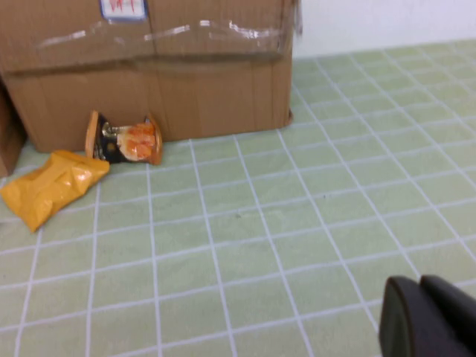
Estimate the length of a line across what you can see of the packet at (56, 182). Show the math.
True span: about 4.3 cm
Edges: (44, 166), (70, 202)
Apparent span = sqrt((70 - 44)^2 + (202 - 166)^2) = 44 px
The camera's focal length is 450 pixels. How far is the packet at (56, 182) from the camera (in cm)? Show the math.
Distance = focal length * true span / apparent span = 450 * 4.3 / 44 = 44.0 cm
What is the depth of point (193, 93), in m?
0.459
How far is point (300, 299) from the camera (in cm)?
32.8
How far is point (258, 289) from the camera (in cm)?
33.6
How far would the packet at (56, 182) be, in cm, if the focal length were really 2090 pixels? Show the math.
Distance = focal length * true span / apparent span = 2090 * 4.3 / 44 = 204.2 cm
